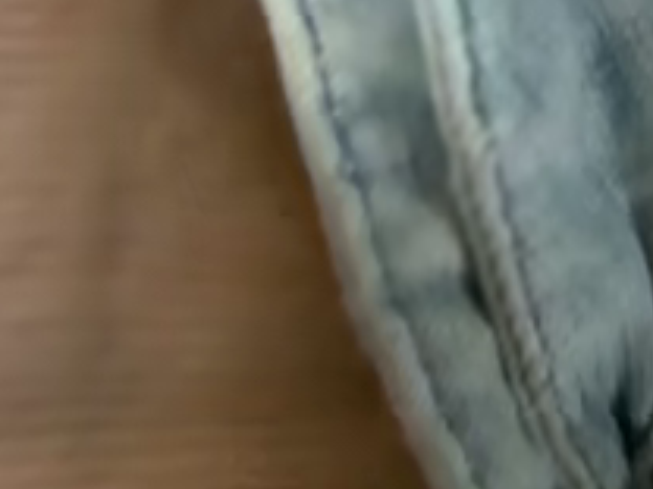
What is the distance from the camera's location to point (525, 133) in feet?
0.306

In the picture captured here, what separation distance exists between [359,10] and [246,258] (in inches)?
1.01

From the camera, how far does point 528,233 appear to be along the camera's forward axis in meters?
0.093

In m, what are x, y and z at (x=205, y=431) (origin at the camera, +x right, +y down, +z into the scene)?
(-0.010, 0.017, 0.102)

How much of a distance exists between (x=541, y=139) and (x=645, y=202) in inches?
0.53

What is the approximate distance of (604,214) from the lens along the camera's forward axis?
0.316 feet

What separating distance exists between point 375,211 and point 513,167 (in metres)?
0.013

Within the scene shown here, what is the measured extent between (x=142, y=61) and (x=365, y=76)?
19 mm

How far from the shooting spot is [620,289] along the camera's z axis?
96 mm

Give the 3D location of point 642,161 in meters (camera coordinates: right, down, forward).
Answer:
(0.031, -0.008, 0.098)

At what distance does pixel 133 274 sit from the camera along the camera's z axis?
3.86 inches

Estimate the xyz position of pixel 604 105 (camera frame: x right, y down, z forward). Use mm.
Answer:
(27, -14, 96)

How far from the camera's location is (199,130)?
0.097 metres

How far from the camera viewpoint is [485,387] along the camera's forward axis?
0.093 metres

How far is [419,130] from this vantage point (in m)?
0.093

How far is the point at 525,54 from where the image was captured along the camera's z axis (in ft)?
0.305
